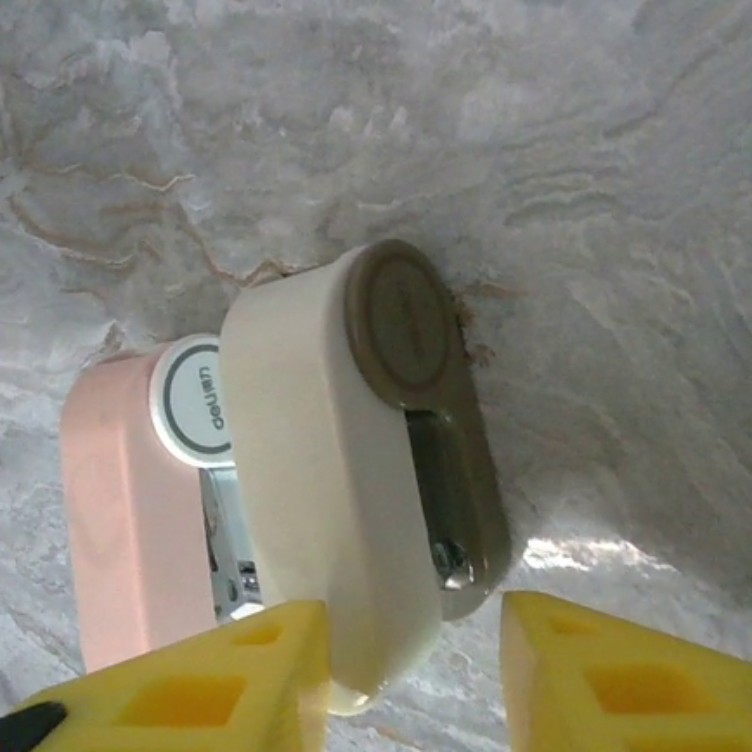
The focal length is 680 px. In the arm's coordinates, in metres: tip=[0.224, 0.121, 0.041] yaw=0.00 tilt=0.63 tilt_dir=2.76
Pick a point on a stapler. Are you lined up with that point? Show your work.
Stapler: at (291, 456)
Where the gripper would land if lowered vertically: (415, 627)
Offset right in the image: about -0.015 m
Offset up in the image: about 0.024 m
Image right, in the arm's axes = (cos(yaw), sin(yaw)) = (cos(0.00), sin(0.00)) = (1.000, 0.000)
Image up, in the arm's axes = (-sin(yaw), cos(yaw)) = (0.000, 1.000)
Move = offset right * image right + offset up * image up = -0.015 * (1.000, 0.000) + 0.024 * (0.000, 1.000) = (-0.015, 0.024) m
Target = tip + move = (0.224, 0.121) + (-0.015, 0.024) = (0.209, 0.145) m
Distance to move = sqrt((-0.015)^2 + 0.024^2) = 0.028 m
Lined up (within 0.02 m)? 0.028 >= 0.02, so no
